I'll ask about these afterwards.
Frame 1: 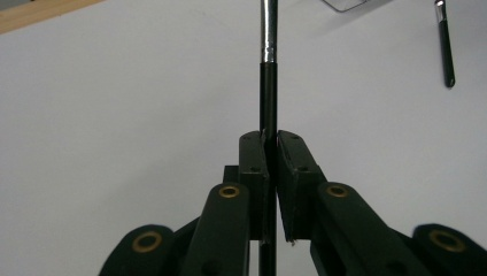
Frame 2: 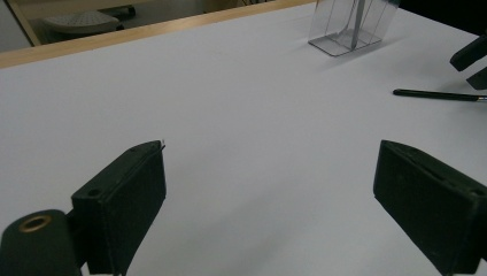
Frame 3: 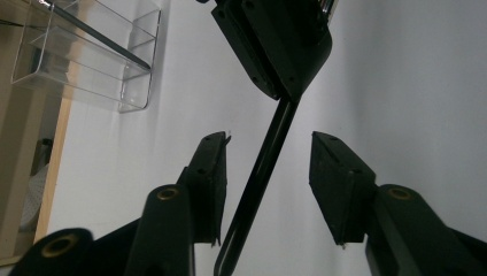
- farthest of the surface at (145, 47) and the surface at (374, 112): the surface at (145, 47)
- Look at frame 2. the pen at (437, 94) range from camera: 12.1 in
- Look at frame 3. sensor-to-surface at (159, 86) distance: 10.7 in
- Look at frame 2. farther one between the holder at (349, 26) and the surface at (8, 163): the holder at (349, 26)
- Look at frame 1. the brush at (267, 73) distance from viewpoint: 3.5 in
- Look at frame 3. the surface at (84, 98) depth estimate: 10.1 in
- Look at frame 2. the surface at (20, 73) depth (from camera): 12.0 in
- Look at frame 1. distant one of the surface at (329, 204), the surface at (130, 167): the surface at (130, 167)
